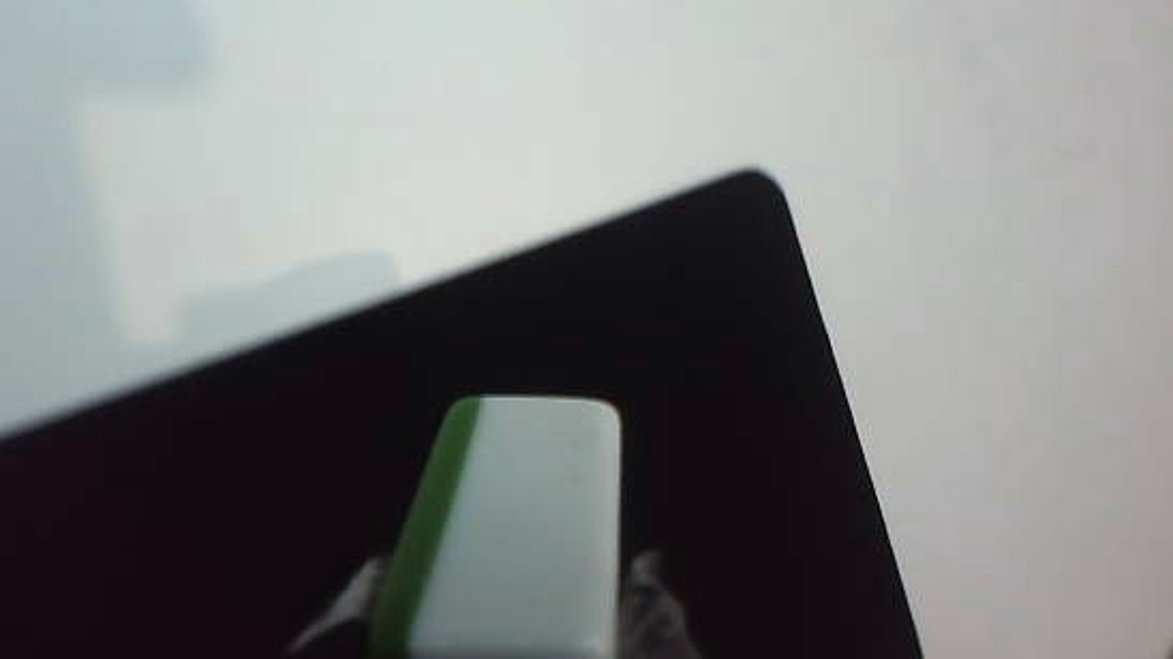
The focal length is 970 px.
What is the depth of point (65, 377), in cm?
17.3
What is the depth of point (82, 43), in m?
0.186
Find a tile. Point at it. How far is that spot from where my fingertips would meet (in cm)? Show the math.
Where the fingertips would meet: pixel (505, 606), depth: about 9.5 cm
Tile: pixel (521, 538), depth: about 9.5 cm
Ahead = object depth - fingertip depth = 9.5 - 9.5 = 0.0 cm
Right of the fingertips: about 0.2 cm
Down from the fingertips: about -0.7 cm
Distance = sqrt(ahead^2 + right^2 + down^2) = sqrt(0.0^2 + 0.2^2 + (-0.7)^2) = 0.7 cm
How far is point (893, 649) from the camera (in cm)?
30.9
